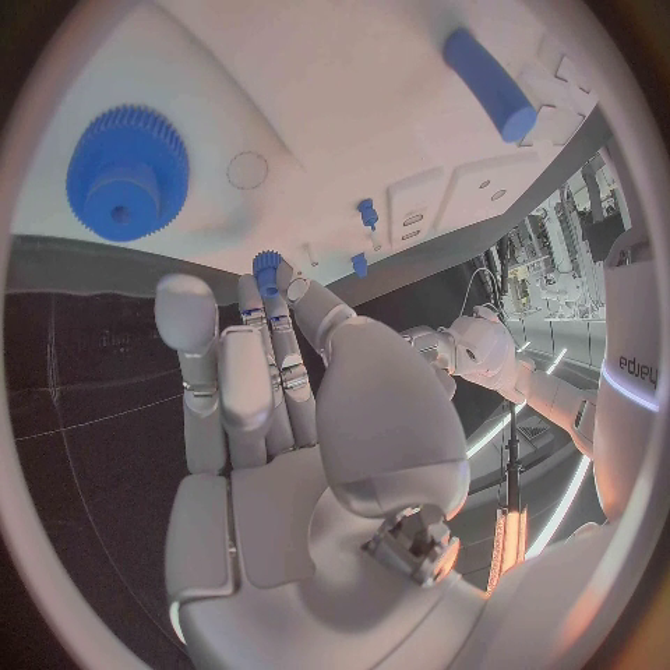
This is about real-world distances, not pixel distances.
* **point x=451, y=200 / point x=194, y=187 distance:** 223 mm
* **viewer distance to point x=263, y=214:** 124 mm
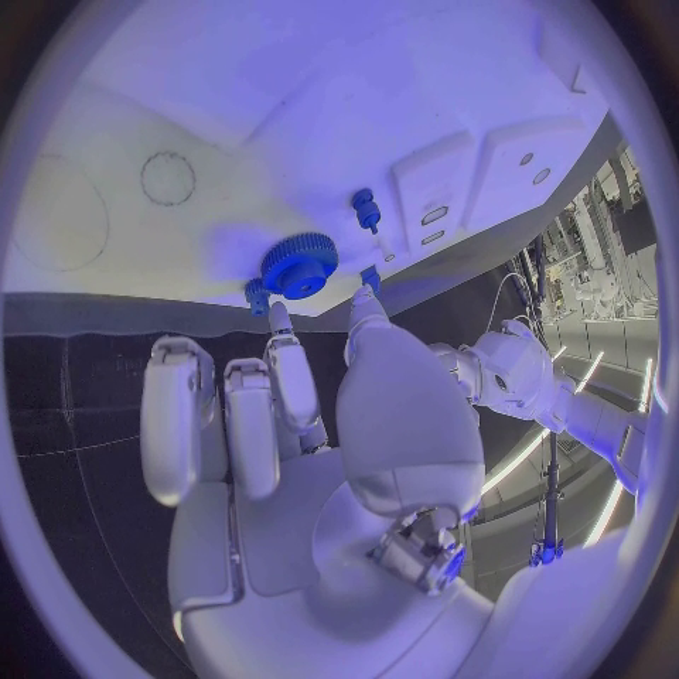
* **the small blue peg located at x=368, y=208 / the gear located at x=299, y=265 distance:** 56 mm
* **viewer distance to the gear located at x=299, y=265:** 129 mm
